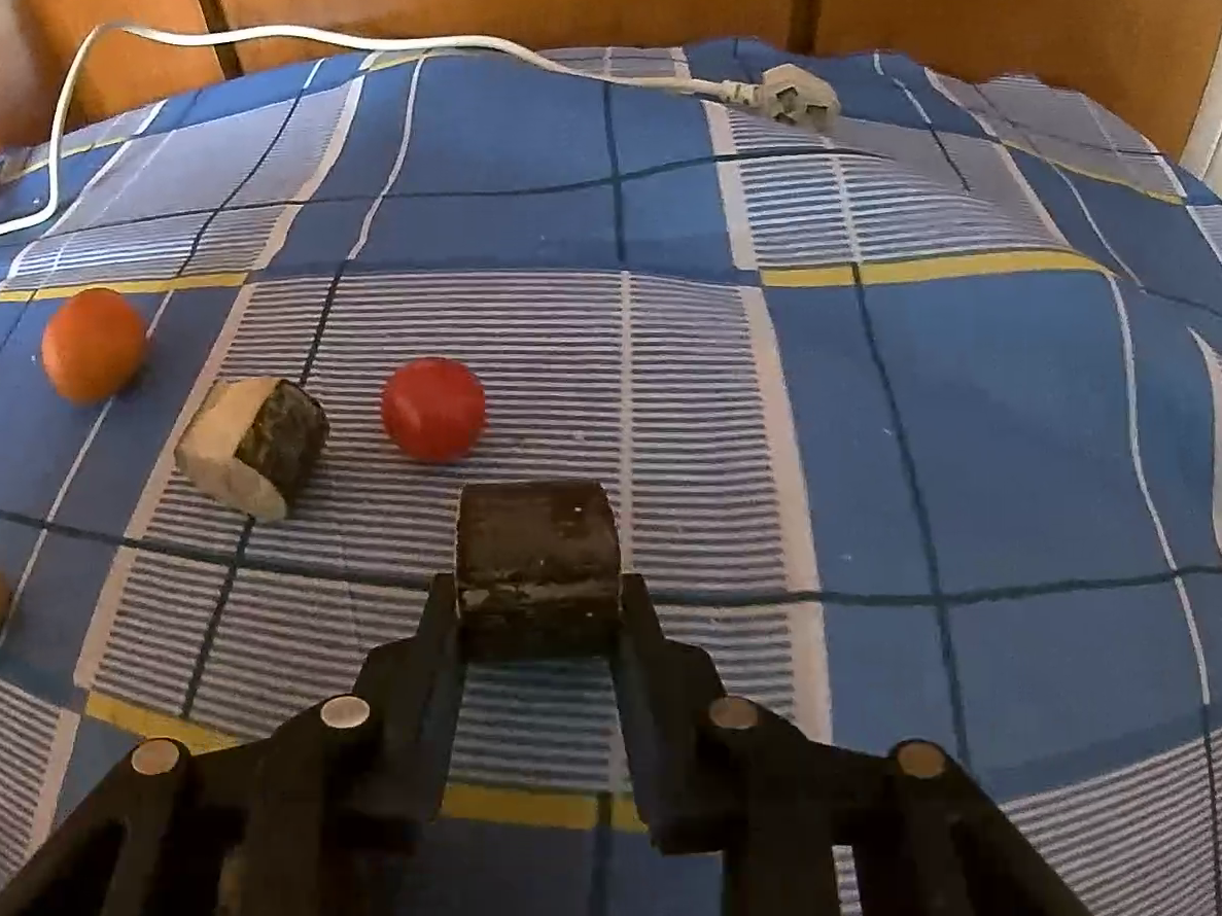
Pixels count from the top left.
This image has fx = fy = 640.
Relative to the camera, the red ball-shaped fruit near column 433, row 403 sits at a depth of fourteen centimetres.
